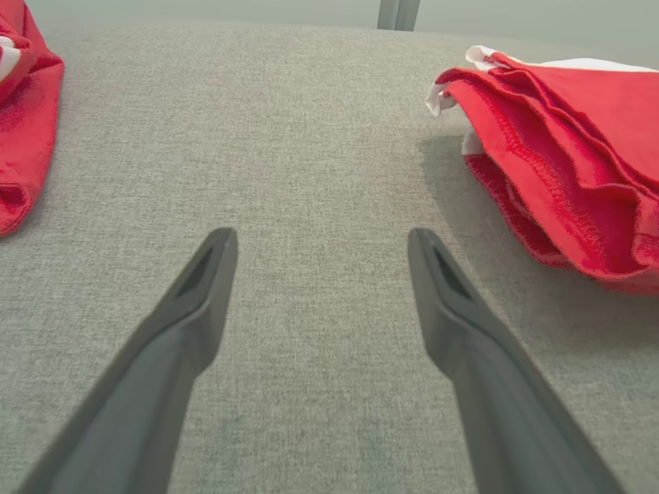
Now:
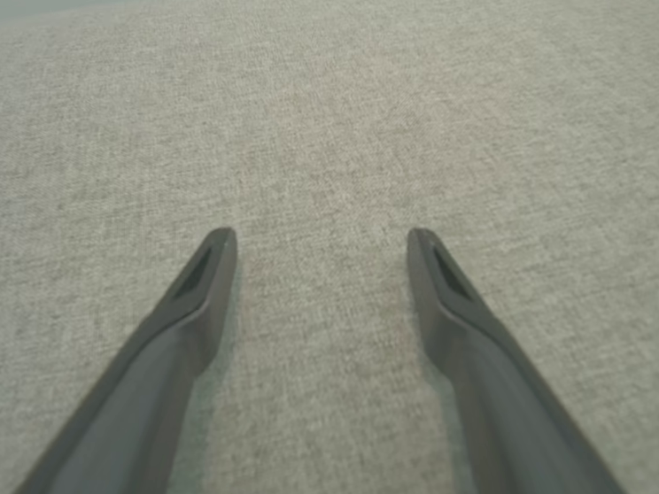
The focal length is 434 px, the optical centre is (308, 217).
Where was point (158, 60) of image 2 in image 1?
[305, 62]
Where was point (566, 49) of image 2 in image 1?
hidden
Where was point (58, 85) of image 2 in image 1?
[252, 64]
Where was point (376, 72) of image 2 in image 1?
[425, 90]
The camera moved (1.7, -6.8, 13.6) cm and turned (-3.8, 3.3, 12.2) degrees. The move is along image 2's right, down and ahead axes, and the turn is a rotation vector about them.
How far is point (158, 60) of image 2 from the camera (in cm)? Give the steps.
In image 1: (305, 62)
Lens distortion: small
Without the rotation = (305, 62) rotated by (3.8, -3.3, -12.2) degrees = (243, 35)
Shift in x = 243 − 158 = 85 px
Pixels from centre = 243 − 308 = -65 px
Depth = (focal length × move right − pixels from centre × move ahead) / shift = (434 × 1.7 − (-65) × 13.6) / 85 = (737.8 − (-884)) / 85 = 1621.8 / 85 = 19.1 cm
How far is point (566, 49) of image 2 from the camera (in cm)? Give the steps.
In image 1: hidden, so can't triangulate
Depth by eye ≈ 17.4 cm
